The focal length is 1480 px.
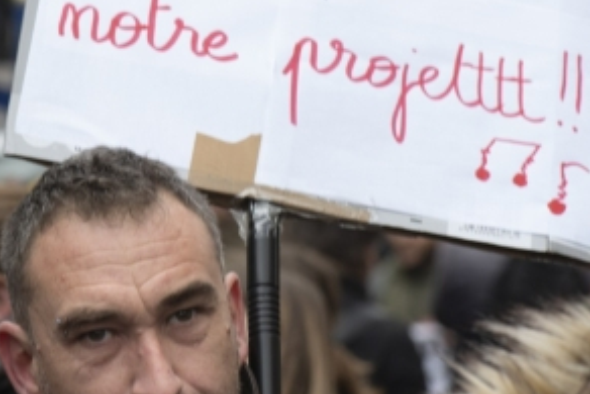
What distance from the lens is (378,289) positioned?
8644 millimetres

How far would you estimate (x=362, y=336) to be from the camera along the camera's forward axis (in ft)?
18.2

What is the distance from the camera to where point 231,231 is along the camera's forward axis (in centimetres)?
492

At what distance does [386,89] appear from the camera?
257 cm

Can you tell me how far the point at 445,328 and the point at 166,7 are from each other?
14.6 feet

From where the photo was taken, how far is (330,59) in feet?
8.38

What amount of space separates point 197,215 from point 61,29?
0.40 metres

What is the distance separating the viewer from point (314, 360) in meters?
3.99

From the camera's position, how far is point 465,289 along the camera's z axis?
21.0 ft

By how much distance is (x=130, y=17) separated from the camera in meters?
2.52

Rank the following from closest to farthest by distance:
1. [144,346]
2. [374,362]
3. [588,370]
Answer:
[144,346]
[588,370]
[374,362]

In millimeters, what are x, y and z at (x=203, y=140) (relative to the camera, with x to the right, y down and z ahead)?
(-155, -95, 2496)

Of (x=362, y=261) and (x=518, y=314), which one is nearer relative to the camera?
(x=518, y=314)

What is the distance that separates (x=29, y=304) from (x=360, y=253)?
350 cm

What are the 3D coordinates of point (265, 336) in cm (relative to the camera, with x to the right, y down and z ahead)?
(-5, 22, 238)

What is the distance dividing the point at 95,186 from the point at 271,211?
11.7 inches

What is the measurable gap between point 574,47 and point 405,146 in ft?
1.19

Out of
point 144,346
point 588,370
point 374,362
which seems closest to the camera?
point 144,346

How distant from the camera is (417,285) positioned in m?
7.51

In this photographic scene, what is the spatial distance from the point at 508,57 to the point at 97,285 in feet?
2.72

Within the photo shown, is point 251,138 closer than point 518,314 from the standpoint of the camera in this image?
Yes

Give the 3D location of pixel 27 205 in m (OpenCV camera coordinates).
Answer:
(-0.46, 0.01, 2.51)
